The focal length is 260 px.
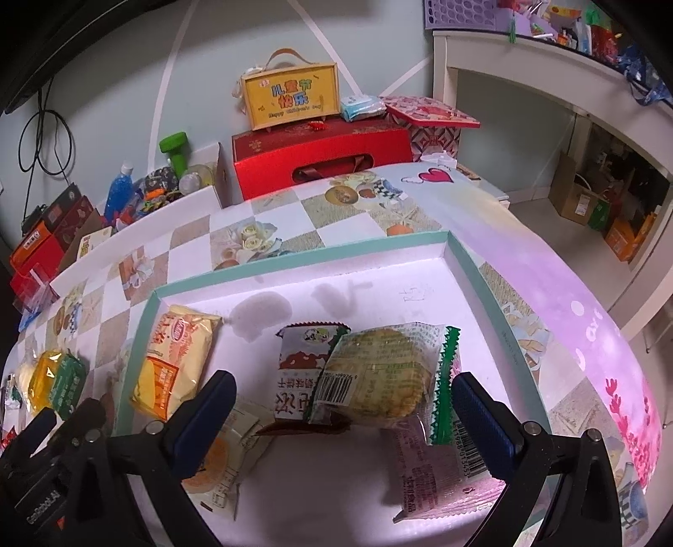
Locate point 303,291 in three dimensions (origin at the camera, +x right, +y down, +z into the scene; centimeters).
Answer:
(-3.2, -0.4, 22.1)

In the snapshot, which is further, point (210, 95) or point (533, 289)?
point (210, 95)

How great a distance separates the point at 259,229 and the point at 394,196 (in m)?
0.171

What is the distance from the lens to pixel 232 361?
0.186 m

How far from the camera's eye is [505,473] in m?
0.053

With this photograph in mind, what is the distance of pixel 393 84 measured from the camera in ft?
1.752

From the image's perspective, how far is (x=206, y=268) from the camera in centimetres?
26.1

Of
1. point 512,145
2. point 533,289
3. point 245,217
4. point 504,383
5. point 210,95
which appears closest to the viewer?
point 504,383

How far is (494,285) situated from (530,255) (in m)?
0.092

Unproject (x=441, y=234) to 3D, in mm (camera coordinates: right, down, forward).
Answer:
(88, -55, 212)

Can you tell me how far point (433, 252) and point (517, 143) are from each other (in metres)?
1.149

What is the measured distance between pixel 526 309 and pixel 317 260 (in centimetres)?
18.1

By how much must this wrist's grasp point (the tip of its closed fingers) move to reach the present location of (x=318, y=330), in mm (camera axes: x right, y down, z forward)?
(-16, -15, 36)

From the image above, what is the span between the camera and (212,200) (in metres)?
0.334

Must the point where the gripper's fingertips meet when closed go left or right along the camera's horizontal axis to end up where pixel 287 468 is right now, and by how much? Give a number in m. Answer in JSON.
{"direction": "left", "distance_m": 0.035}

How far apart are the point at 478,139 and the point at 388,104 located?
0.567 m

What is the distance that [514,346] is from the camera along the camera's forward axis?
0.141m

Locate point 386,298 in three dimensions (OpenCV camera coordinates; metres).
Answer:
(0.037, 0.002, 0.208)

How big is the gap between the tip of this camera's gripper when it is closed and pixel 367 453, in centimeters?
6.2

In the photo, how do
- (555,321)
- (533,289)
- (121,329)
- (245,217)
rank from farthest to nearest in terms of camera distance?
(245,217), (121,329), (533,289), (555,321)

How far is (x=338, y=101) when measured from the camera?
455 mm

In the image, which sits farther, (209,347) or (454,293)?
(454,293)

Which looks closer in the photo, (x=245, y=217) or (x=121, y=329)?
(x=121, y=329)

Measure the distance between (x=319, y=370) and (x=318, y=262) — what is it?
10.1 centimetres

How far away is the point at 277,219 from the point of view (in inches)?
11.70

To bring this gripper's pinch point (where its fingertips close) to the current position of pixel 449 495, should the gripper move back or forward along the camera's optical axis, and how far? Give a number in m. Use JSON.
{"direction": "back", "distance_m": 0.041}

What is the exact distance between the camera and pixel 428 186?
1.041 ft
